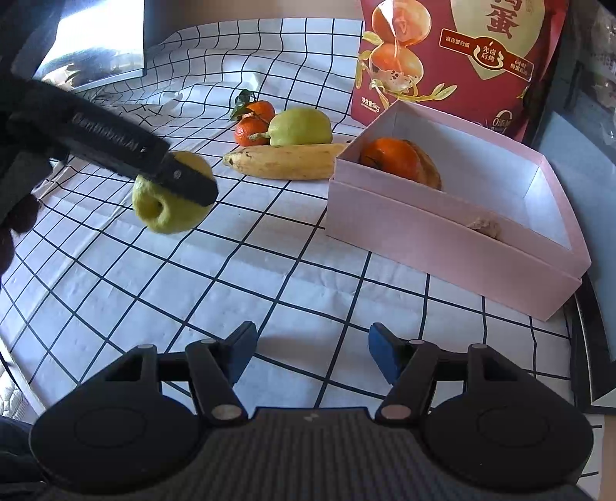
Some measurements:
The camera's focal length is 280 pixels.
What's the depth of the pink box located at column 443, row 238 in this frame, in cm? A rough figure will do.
18 centimeters
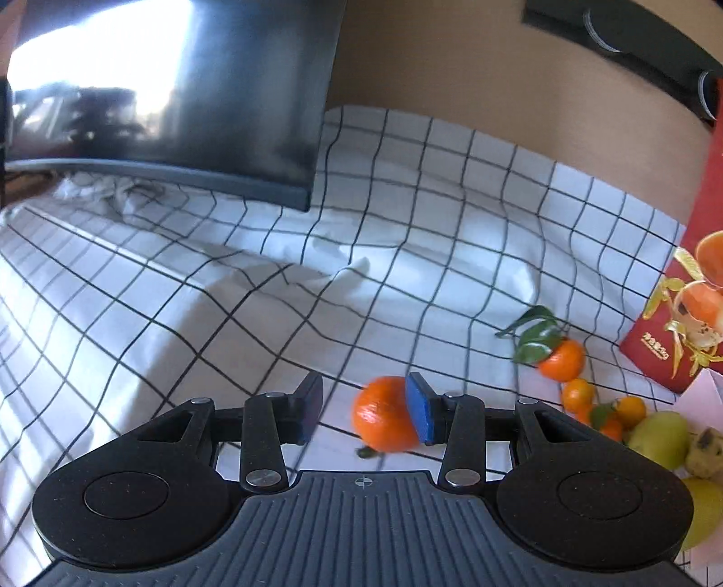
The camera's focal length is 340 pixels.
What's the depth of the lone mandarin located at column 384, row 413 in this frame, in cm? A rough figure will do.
18 centimeters
